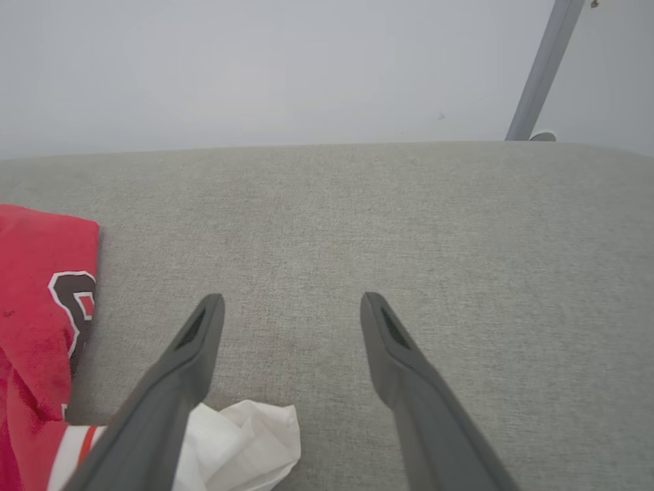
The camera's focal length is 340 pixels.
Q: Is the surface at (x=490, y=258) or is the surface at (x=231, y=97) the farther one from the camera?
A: surface at (x=231, y=97)
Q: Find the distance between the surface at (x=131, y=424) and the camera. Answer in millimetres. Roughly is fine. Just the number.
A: 59
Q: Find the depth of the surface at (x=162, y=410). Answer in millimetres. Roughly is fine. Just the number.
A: 64
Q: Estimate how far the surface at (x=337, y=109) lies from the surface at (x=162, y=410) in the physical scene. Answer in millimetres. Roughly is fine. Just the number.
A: 511
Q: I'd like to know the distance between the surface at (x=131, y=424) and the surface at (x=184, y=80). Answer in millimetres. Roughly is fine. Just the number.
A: 525
